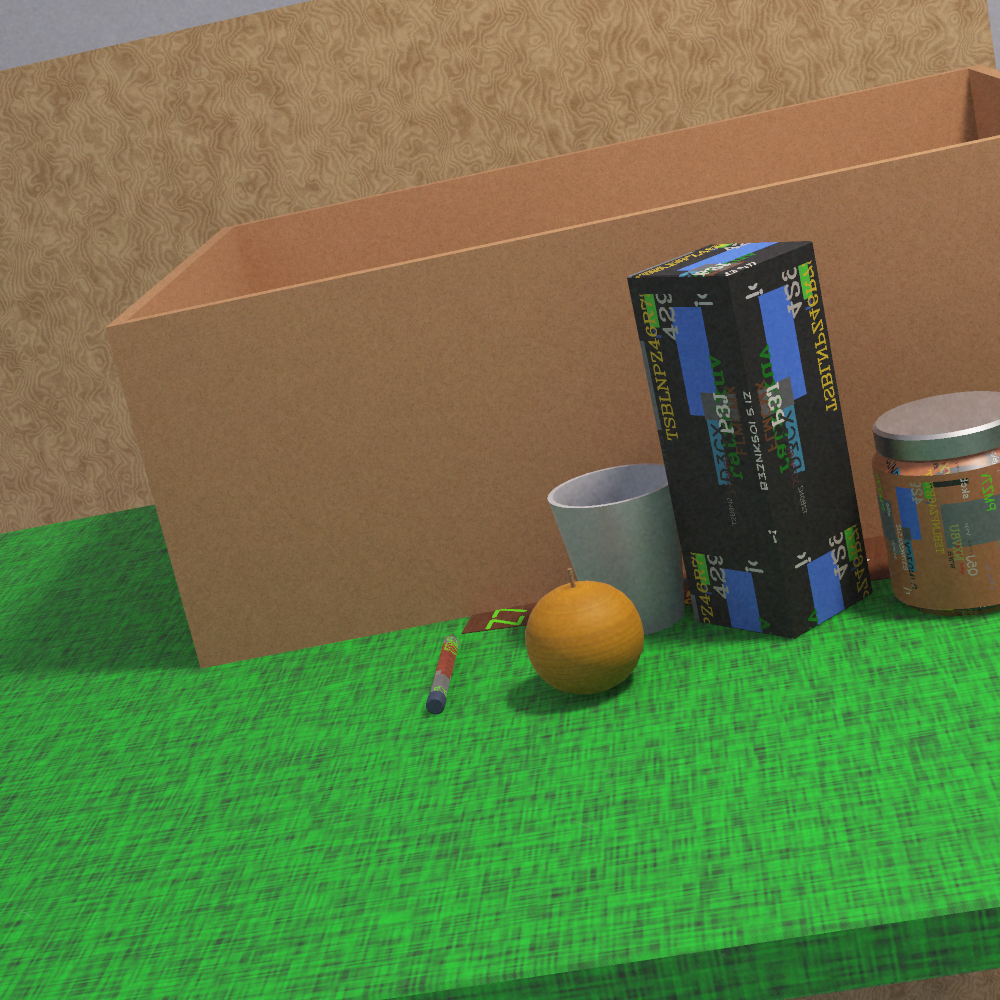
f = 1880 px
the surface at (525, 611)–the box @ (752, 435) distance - 225mm
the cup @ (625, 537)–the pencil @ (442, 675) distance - 127mm
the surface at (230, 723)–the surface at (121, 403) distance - 803mm
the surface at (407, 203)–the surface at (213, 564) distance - 433mm
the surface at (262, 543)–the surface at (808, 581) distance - 339mm
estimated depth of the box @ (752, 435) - 976mm
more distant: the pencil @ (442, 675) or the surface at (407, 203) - The surface at (407, 203)
